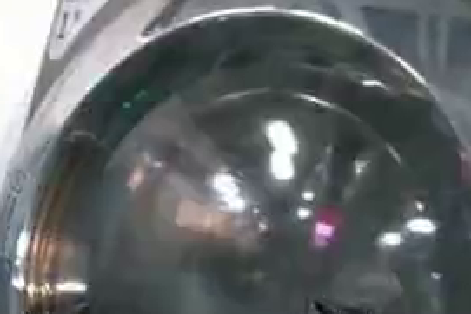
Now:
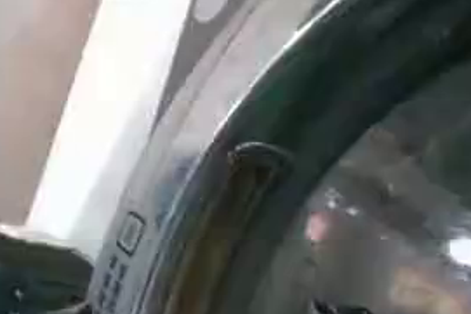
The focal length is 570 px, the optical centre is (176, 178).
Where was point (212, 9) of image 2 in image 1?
[59, 53]
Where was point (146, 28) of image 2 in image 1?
[13, 16]
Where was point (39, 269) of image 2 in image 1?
out of view
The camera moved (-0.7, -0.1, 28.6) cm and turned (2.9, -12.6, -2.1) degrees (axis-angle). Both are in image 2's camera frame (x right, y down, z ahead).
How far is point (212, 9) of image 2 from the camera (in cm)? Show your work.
Match in image 1: (59, 53)
Lens distortion: small
Corrected for the turn = (59, 53) rotated by (-2.9, 12.6, 2.1) degrees = (190, 83)
Disparity in y = 83 − 9 = 74 px
Pixels from centre = 83 − 178 = -95 px
Depth = (focal length × move down − pixels from centre × move ahead) / disparity = (570 × (-0.1) − (-95) × 28.6) / 74 = (-57 − (-2717)) / 74 = 2660 / 74 = 35.9 cm
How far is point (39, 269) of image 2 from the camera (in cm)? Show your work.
Match in image 1: out of view, so can't triangulate
Estimated depth ≈ 151.1 cm
